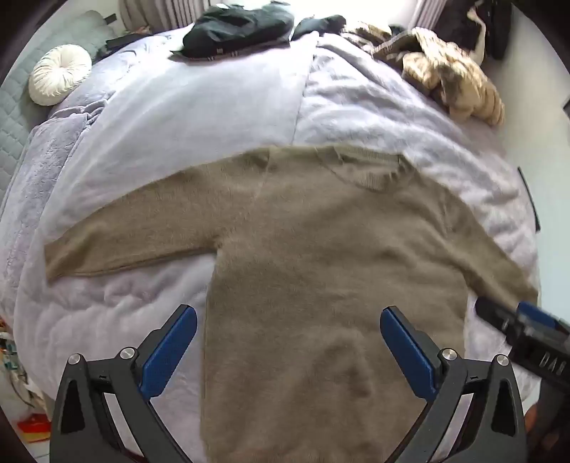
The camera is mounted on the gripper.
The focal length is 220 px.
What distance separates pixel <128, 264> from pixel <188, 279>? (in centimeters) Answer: 10.9 centimeters
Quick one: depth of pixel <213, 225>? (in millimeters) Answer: 294 millimeters
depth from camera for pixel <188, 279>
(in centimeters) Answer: 27.4 centimeters
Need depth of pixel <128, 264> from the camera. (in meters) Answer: 0.268 meters
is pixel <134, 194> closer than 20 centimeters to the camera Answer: no
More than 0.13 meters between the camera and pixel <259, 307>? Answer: yes
